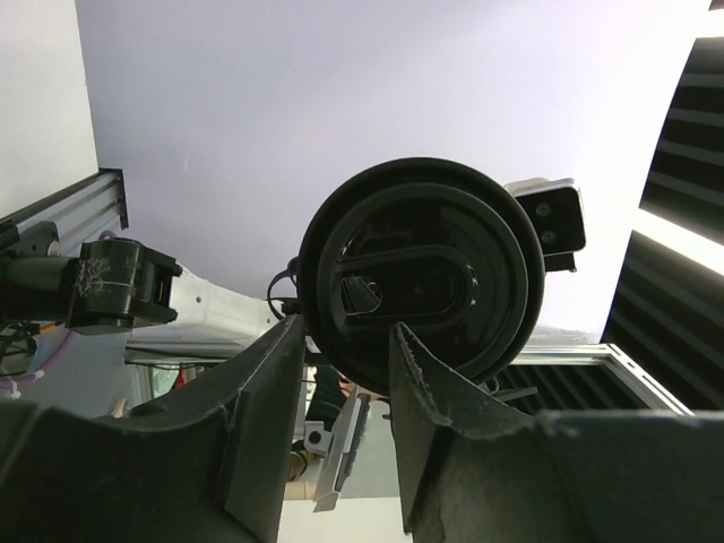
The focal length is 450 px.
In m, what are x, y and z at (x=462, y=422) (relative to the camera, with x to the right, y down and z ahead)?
(0.016, 0.022, 0.068)

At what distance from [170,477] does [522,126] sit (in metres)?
0.781

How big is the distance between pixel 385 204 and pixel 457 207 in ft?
0.077

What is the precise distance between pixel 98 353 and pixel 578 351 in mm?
850

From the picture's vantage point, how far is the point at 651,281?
2.398m

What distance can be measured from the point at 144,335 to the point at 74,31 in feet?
1.495

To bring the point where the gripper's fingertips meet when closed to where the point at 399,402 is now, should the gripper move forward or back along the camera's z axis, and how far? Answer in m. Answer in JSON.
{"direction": "back", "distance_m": 0.068}

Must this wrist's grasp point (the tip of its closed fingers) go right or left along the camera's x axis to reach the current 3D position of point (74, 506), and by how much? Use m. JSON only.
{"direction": "left", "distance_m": 0.018}

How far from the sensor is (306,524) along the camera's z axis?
1676 mm

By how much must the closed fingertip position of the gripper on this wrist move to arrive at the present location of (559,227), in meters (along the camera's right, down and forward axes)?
(0.129, -0.047, 0.125)

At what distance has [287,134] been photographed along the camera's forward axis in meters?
0.680

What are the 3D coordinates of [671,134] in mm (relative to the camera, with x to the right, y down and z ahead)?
(1639, -750, 2311)

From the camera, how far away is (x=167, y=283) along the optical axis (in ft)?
1.389

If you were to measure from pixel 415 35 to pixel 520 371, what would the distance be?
2.931 m

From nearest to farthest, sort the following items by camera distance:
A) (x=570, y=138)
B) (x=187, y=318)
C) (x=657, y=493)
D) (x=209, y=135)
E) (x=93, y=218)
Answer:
1. (x=657, y=493)
2. (x=187, y=318)
3. (x=93, y=218)
4. (x=209, y=135)
5. (x=570, y=138)

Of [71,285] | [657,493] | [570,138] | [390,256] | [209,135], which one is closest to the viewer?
[657,493]

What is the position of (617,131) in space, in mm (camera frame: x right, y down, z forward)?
(440, -247, 752)

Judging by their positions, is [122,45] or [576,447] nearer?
[576,447]

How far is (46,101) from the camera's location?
47.2cm

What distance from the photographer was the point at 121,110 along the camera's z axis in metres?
0.632

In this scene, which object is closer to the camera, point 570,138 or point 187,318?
point 187,318

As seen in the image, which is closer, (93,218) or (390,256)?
(390,256)

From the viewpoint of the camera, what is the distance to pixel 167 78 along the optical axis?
2.046 ft

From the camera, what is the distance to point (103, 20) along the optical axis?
22.96 inches

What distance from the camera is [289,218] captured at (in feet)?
2.426

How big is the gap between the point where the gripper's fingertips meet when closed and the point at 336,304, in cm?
0.9

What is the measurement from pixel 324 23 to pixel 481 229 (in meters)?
0.592
